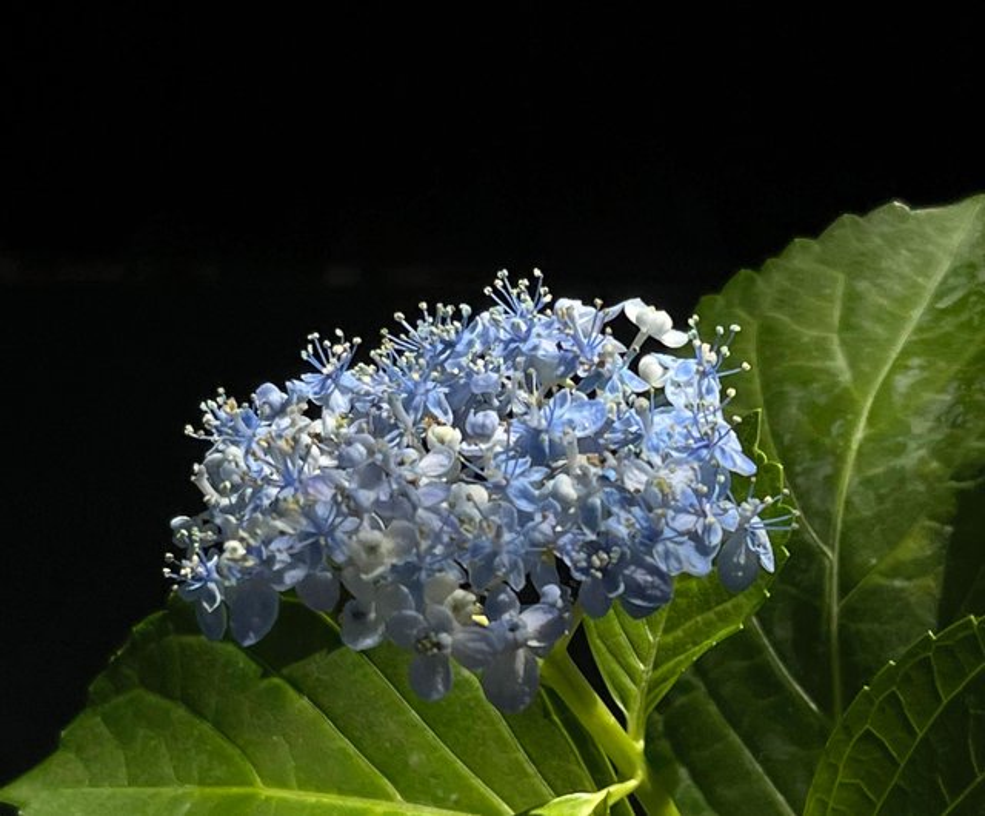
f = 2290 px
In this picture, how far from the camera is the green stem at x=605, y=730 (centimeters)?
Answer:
31.2 cm
